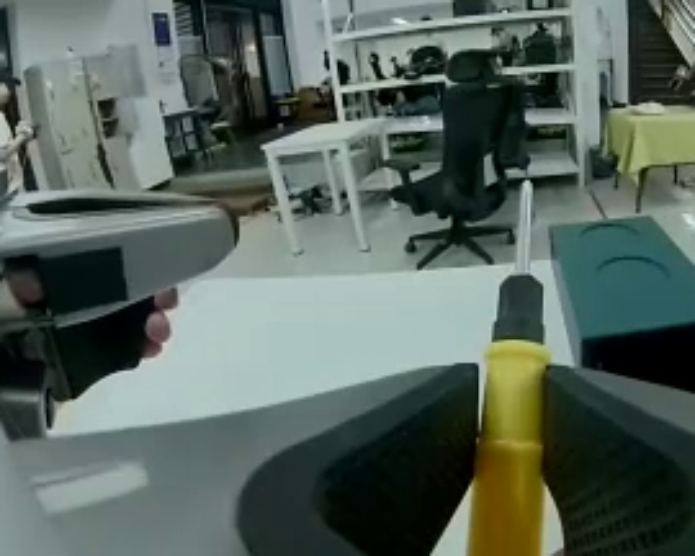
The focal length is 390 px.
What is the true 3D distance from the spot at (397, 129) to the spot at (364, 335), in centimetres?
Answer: 275.2 centimetres
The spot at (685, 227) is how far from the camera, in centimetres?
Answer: 170.5 centimetres
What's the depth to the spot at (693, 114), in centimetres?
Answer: 158.3 centimetres
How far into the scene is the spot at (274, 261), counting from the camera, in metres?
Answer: 2.836 metres
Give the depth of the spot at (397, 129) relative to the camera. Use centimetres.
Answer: 295.9 centimetres
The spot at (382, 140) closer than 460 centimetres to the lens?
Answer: yes
